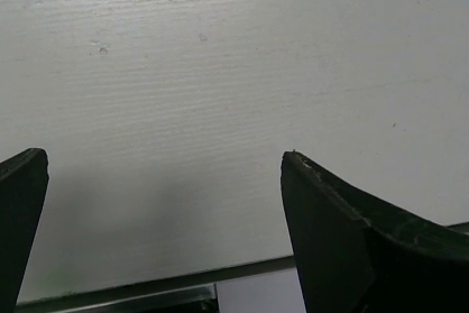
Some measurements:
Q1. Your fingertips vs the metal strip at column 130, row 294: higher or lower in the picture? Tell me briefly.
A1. The fingertips are higher in the picture.

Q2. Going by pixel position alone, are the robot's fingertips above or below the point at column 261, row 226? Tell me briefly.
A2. The robot's fingertips appear above the point at column 261, row 226 in the camera image.

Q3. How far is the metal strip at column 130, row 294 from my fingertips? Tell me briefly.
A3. Something like 13.7 centimeters.

